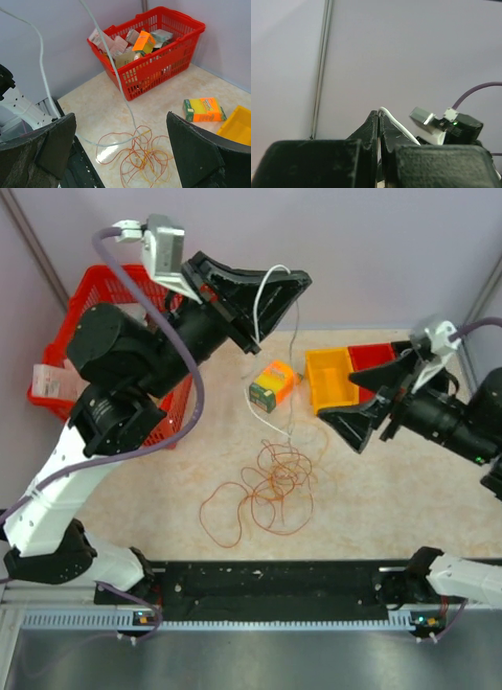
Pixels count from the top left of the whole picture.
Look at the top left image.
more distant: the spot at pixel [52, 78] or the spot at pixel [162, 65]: the spot at pixel [52, 78]
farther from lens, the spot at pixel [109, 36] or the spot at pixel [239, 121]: the spot at pixel [109, 36]
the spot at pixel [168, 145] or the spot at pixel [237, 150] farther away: the spot at pixel [168, 145]
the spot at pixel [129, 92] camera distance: 70.0 cm
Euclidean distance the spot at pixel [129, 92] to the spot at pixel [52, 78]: 43.5 cm
